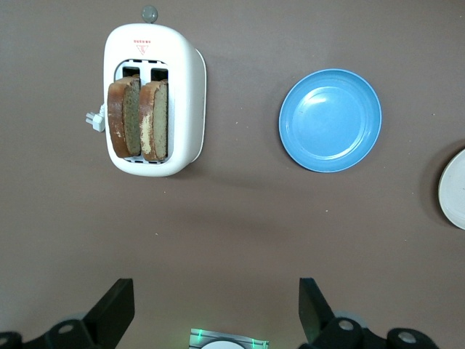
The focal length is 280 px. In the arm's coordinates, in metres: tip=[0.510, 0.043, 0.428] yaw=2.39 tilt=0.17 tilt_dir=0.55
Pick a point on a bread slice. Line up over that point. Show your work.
Bread slice: pixel (123, 91)
Spot straight below the gripper: (239, 154)
Gap right in the picture ~ -0.136 m
Gap up in the picture ~ 0.121 m
Picture right, in the arm's axes = (cos(yaw), sin(yaw)) = (cos(2.39), sin(2.39)) = (-0.731, 0.683)
Picture up, in the arm's axes = (-sin(yaw), cos(yaw)) = (-0.683, -0.731)
Move = gap right * picture right + gap up * picture up = -0.136 * (-0.731, 0.683) + 0.121 * (-0.683, -0.731) = (0.017, -0.181) m
New position = tip + move = (0.510, 0.043) + (0.017, -0.181) = (0.527, -0.138) m
Distance to move = sqrt(0.017**2 + (-0.181)**2) = 0.182 m
Lined up already (within 0.02 m)? 0.182 >= 0.02, so no
